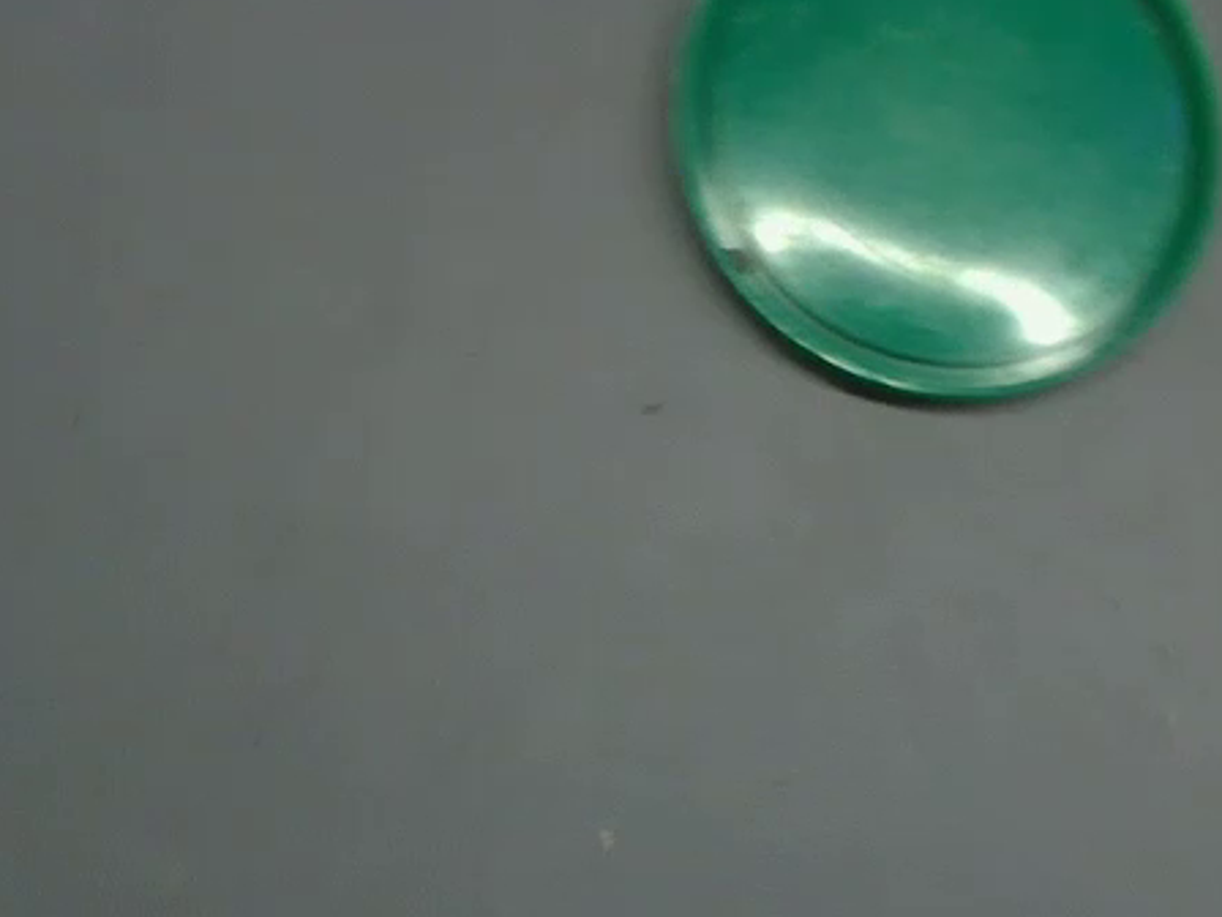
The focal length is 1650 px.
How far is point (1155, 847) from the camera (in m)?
0.262
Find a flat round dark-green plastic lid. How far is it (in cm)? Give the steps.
Position in the image: (950, 170)
Edge pixels: (686, 191), (1215, 191)
Size in the image = 1215 - 686 = 529 px
True size: about 8.6 cm
Depth = focal length * true size / size in the image = 1650 * 8.6 / 529 = 26.8 cm
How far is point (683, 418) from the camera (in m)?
0.263
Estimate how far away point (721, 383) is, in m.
0.264
